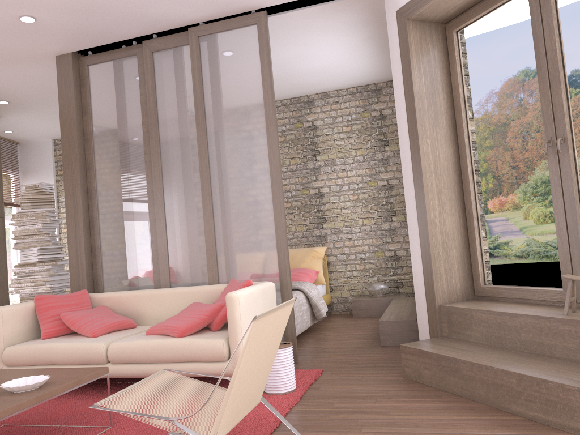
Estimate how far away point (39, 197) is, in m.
6.124
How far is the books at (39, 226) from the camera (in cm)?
611.9
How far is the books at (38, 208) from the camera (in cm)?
613.0
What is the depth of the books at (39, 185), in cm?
615.7
